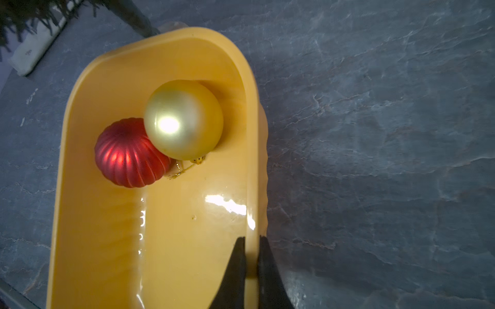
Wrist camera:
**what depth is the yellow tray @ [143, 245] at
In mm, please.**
In camera coordinates, the yellow tray @ [143, 245] has a depth of 178 mm.

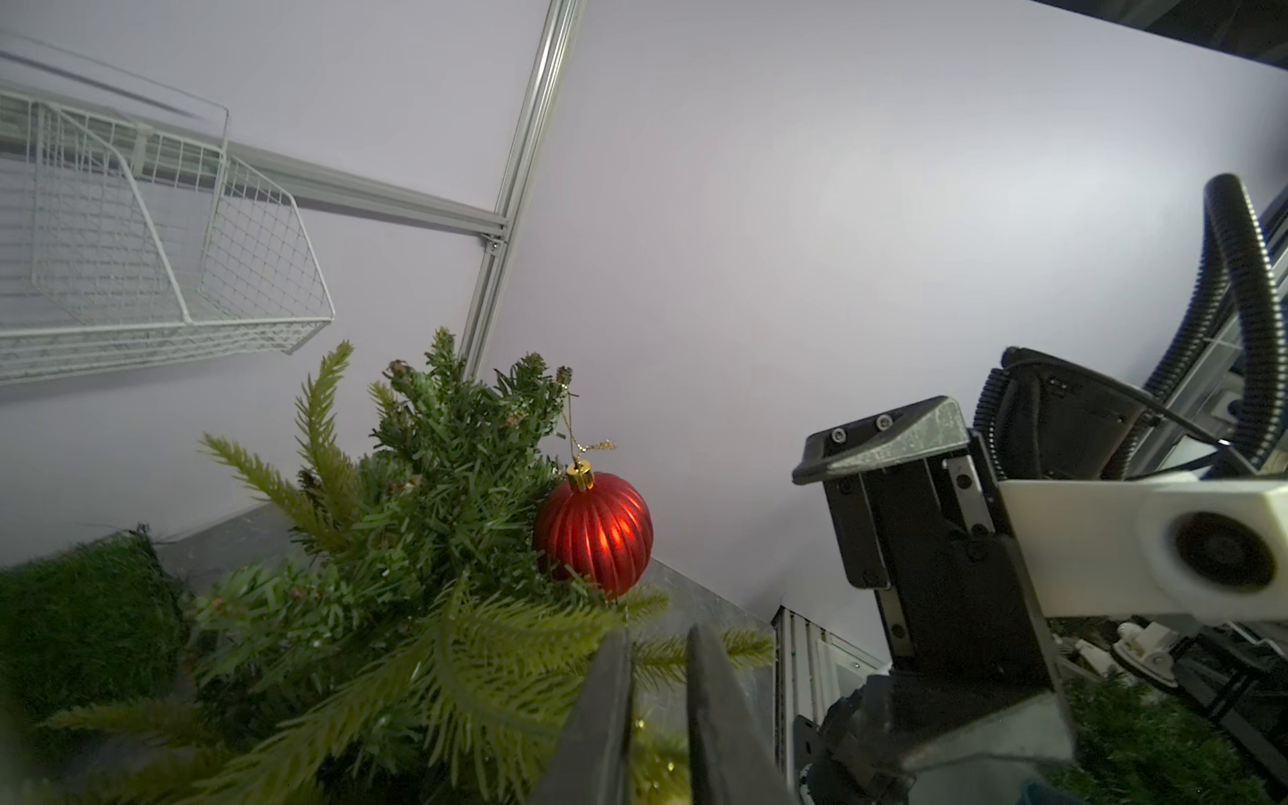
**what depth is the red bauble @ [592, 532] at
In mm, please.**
In camera coordinates, the red bauble @ [592, 532] has a depth of 194 mm.

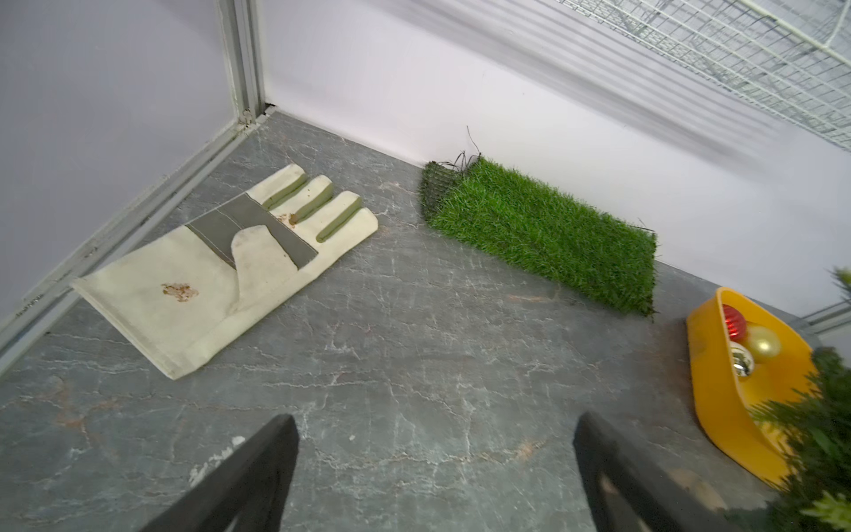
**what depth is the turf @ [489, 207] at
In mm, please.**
In camera coordinates, the turf @ [489, 207] has a depth of 408 mm.

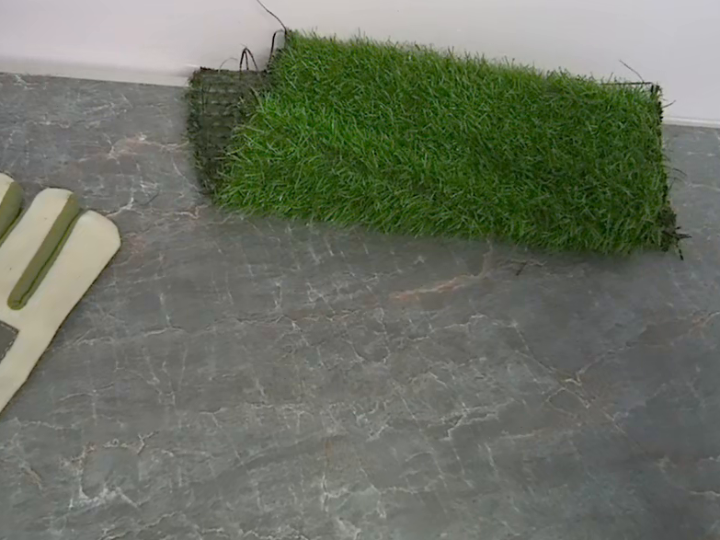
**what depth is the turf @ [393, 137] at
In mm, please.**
In camera coordinates, the turf @ [393, 137] has a depth of 466 mm.

